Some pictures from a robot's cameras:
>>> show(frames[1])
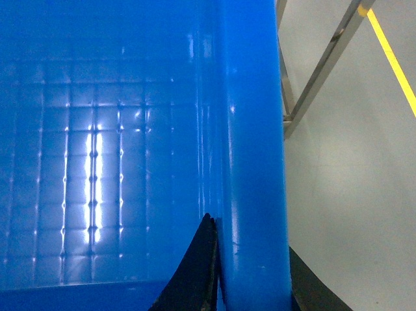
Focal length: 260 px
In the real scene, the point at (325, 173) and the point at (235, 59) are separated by 1111 mm, point to point.
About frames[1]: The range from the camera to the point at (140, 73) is 230 mm.
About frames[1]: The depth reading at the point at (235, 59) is 70 mm.
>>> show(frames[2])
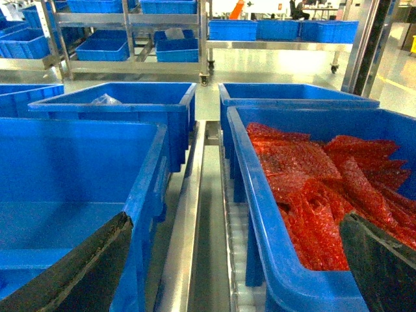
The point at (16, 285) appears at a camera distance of 168 mm.
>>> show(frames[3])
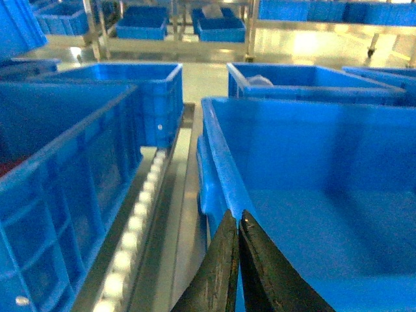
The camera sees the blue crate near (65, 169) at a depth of 278 mm.
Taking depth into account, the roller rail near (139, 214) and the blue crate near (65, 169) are 187 mm apart.
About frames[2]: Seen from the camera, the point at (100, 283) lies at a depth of 80 mm.
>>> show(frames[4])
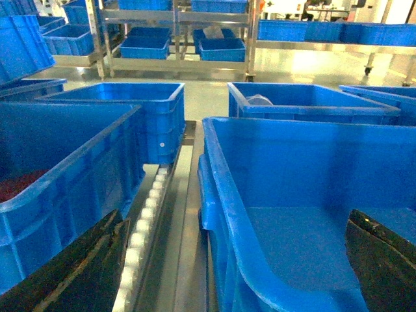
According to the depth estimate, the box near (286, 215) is 455 mm from the camera.
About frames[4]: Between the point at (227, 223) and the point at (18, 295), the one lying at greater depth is the point at (227, 223).
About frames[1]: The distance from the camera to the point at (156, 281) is 206 mm.
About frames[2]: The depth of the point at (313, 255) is 248 mm.
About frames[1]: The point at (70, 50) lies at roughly 231 mm from the camera.
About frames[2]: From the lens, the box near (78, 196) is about 483 mm away.
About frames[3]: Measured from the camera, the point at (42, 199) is 240 mm away.
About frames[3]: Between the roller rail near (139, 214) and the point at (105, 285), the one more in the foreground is the point at (105, 285).
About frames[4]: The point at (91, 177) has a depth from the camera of 345 mm.
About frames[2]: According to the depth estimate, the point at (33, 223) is 437 mm from the camera.
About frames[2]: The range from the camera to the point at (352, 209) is 352 mm.
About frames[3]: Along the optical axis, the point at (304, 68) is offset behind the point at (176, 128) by 176 mm.
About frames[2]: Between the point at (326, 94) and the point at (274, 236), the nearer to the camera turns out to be the point at (274, 236).
